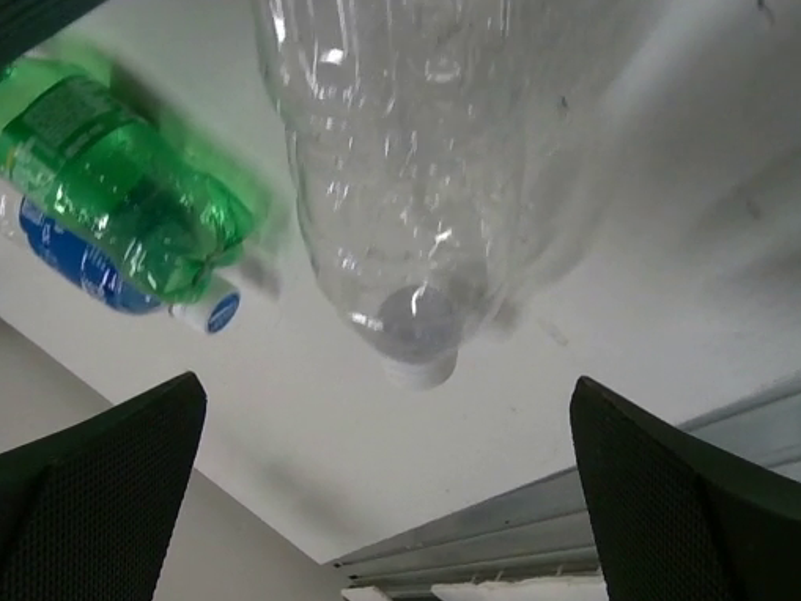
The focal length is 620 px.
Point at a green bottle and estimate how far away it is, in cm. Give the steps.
Position in the image: (71, 148)
Opposite edges: (62, 224), (146, 122)
Span in pixels = sqrt((146 - 62)^2 + (224 - 122)^2) = 132 px
Actual span ≈ 5.8 cm
Depth = focal length * actual span / span in pixels = 620 * 5.8 / 132 = 27.2 cm
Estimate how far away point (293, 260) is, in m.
0.304
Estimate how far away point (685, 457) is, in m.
0.094
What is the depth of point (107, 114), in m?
0.266
